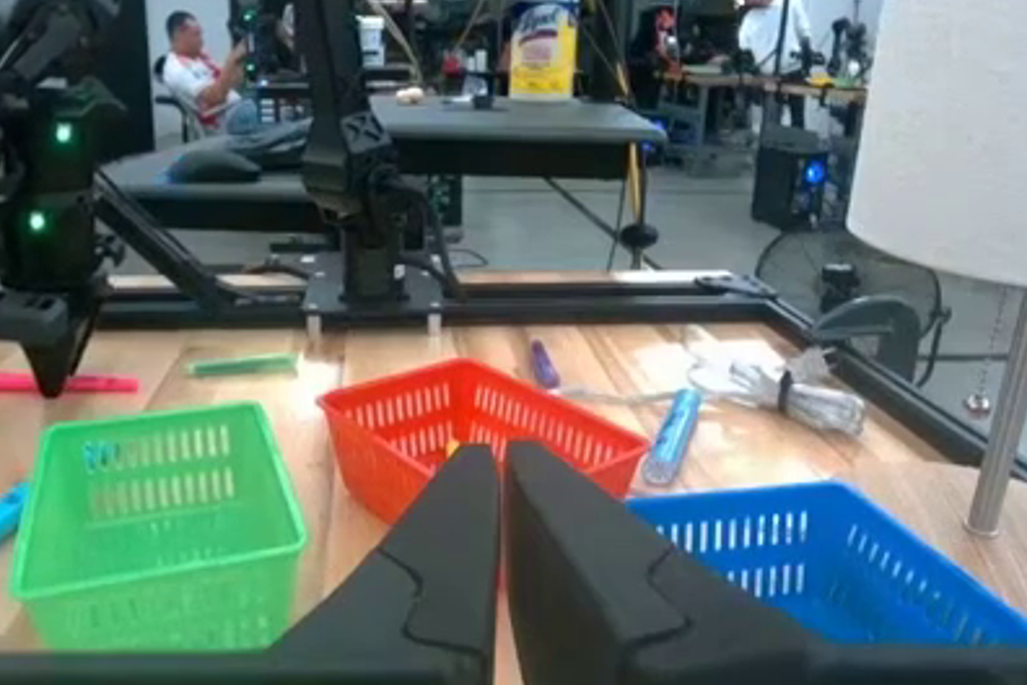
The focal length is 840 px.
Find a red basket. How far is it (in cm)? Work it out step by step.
Pixel: (395, 416)
Opposite edges: (335, 450), (608, 420)
Apparent span = sqrt((608 - 335)^2 + (450 - 420)^2) = 275 px
Physical span ≈ 14.8 cm
Depth = focal length * physical span / apparent span = 840 * 14.8 / 275 = 45.2 cm
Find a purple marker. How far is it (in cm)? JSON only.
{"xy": [540, 354], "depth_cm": 68.8}
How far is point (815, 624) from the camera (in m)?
0.373
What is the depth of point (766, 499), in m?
0.376
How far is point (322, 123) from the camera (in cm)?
70.0
